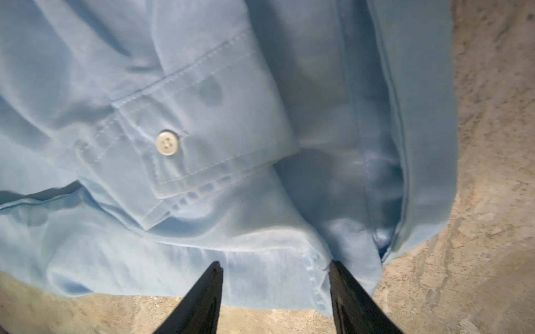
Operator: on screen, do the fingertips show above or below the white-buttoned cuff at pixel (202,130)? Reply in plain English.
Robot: The fingertips appear below the white-buttoned cuff at pixel (202,130) in the image.
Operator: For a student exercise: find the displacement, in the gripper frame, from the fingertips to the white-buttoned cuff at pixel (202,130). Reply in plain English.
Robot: About 34 mm to the left, 60 mm up and 28 mm forward.
